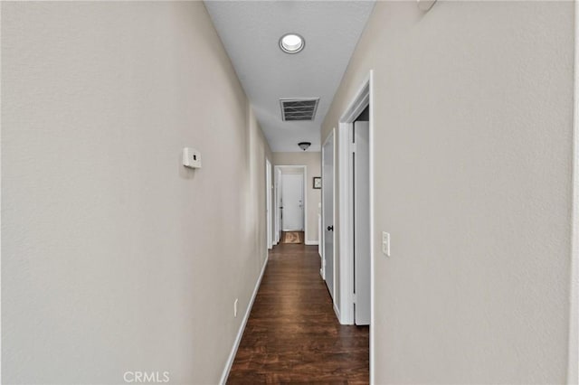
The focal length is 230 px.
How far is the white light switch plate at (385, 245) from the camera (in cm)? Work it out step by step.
Edges: (386, 231), (386, 255)
Real size ≈ 12.4 cm
Size in pixels = 255 − 231 = 24 px
Depth = focal length × real size ÷ size in pixels = 230 × 12.4 ÷ 24 = 118.8 cm
